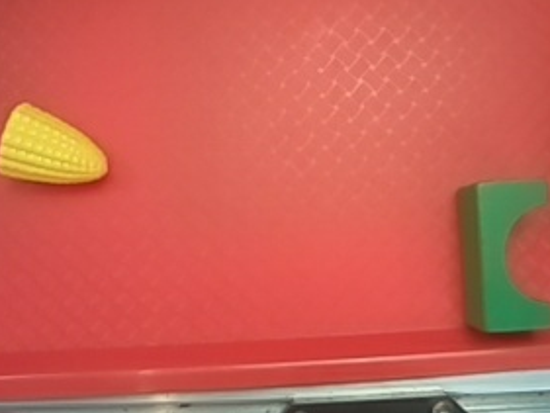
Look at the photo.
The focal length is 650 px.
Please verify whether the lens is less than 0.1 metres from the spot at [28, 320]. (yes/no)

No.

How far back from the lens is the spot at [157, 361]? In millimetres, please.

Approx. 282 millimetres.

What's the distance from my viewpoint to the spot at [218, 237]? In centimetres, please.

Approx. 29.3 centimetres.

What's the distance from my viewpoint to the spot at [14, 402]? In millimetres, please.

Approx. 290 millimetres.

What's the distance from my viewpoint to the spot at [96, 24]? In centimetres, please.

Approx. 30.3 centimetres.

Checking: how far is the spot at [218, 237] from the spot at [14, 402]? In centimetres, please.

Approx. 11.7 centimetres.

